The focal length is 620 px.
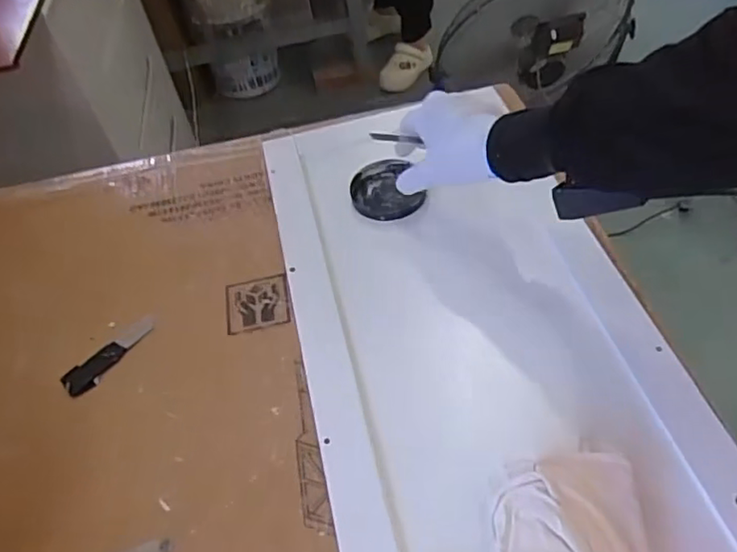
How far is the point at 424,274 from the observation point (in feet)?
1.962

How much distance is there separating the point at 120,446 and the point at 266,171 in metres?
0.343

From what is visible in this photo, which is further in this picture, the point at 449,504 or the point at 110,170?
the point at 110,170

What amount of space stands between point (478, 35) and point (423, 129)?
44.43 inches

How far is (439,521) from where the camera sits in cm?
43.9

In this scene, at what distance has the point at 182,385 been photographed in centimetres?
55.8

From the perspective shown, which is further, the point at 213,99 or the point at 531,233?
the point at 213,99

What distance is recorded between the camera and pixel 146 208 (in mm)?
707

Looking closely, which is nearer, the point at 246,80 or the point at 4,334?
the point at 4,334

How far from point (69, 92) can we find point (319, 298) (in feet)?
2.650

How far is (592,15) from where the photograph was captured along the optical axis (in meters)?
1.577

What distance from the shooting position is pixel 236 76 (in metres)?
2.074

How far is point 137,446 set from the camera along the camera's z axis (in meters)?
0.524

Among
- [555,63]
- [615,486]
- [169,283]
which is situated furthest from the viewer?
[555,63]

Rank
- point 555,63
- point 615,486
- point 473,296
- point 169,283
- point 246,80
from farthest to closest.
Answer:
1. point 246,80
2. point 555,63
3. point 169,283
4. point 473,296
5. point 615,486

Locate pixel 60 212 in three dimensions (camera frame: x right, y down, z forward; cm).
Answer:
(-34.9, -7.2, 70.3)

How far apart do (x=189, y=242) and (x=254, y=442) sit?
0.251m

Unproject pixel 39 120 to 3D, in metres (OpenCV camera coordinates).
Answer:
(-0.611, -0.290, 1.155)

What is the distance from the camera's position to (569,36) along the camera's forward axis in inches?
57.99

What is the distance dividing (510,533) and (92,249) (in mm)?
504

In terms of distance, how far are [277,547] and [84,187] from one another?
492mm

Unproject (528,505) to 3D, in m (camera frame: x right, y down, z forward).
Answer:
(0.104, 0.149, 0.400)

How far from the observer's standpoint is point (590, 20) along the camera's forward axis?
1577mm
